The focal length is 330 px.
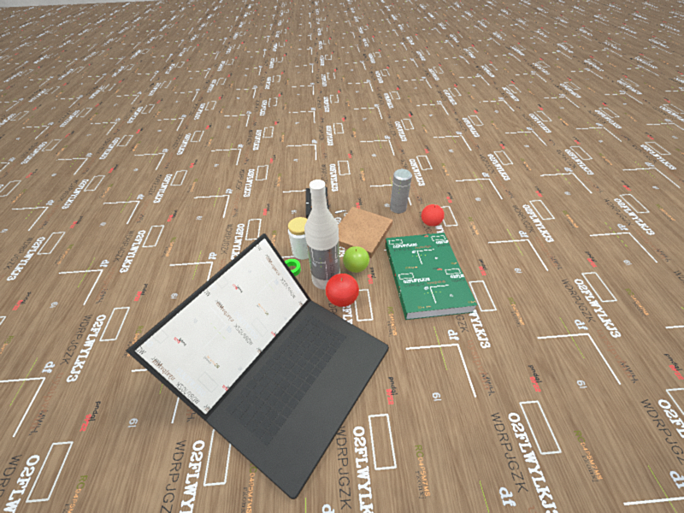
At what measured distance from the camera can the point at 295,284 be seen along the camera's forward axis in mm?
775

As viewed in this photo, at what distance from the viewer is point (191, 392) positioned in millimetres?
610

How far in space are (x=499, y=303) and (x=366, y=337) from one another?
1.139 feet

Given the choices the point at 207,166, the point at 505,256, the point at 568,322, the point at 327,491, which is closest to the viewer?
the point at 327,491

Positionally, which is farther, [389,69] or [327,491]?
[389,69]

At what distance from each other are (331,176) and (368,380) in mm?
746

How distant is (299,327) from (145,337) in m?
0.310

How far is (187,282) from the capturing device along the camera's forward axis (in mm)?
868

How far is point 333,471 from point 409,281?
0.437 m

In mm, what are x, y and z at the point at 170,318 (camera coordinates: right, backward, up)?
(-309, -587, -112)

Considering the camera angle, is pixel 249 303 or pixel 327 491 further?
pixel 249 303

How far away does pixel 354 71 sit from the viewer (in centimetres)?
184.5

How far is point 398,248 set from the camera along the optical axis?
889 mm

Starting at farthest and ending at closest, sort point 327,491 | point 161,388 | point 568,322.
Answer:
point 568,322 → point 161,388 → point 327,491

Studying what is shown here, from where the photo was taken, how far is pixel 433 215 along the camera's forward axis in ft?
3.102

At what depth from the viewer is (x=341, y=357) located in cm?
70.7

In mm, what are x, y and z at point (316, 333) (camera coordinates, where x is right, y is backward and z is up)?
(-58, -746, -175)

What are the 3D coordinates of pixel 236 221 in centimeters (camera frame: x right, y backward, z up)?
(-33.2, -102.4, 10.9)

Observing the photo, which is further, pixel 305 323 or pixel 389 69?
pixel 389 69

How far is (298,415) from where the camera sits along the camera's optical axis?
2.068ft

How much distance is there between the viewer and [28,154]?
4.344 ft

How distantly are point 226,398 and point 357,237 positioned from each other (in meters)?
0.519

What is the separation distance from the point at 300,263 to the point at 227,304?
282 mm
